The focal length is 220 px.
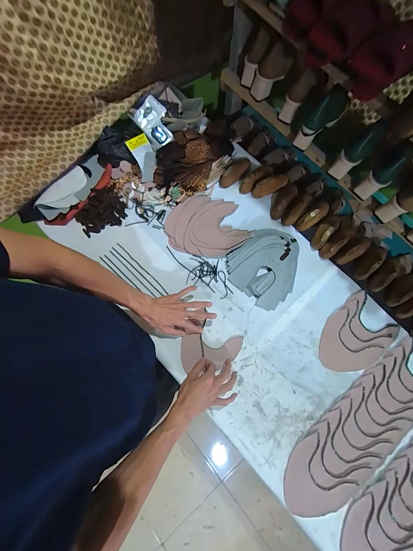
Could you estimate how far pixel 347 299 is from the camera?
25.69 inches

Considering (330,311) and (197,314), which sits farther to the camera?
(330,311)

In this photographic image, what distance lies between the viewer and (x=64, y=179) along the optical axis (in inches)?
26.87

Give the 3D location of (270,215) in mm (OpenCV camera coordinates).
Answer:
(216, -201, 722)

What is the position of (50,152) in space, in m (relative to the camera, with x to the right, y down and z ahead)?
(-0.498, -0.393, 0.687)

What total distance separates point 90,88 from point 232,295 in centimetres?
73.2

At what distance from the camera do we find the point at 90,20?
52.7cm

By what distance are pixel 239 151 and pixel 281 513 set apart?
5.779 ft

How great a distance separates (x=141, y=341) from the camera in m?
0.506

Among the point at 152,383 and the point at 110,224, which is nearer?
the point at 152,383

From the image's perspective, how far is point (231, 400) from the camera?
0.523m

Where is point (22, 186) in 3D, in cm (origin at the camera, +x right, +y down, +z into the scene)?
(-54.6, -26.3, 63.8)

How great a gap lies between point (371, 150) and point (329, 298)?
405 mm

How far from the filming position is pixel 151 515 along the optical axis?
1.148m

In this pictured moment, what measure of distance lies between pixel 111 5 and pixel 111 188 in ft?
1.413

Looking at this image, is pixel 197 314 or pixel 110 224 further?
pixel 110 224

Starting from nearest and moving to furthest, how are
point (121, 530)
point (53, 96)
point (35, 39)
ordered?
point (121, 530) < point (35, 39) < point (53, 96)

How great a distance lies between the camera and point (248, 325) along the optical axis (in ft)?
2.067

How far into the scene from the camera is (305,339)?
624mm

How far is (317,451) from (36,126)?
1.194m

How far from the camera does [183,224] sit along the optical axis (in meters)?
0.688

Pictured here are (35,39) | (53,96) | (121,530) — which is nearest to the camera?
(121,530)

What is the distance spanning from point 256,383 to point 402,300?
0.476 metres
